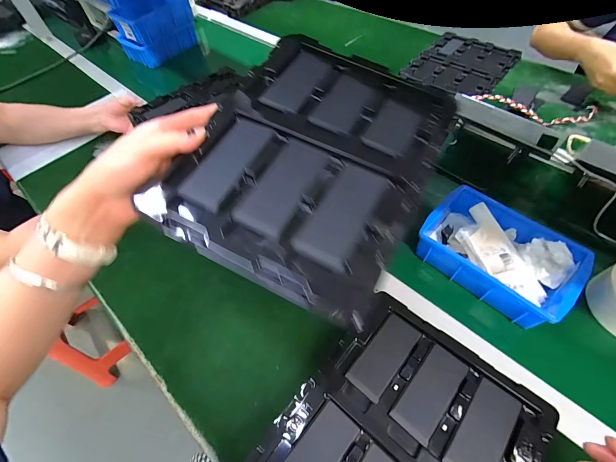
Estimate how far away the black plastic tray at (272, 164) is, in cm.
28.7
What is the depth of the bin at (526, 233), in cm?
45.2
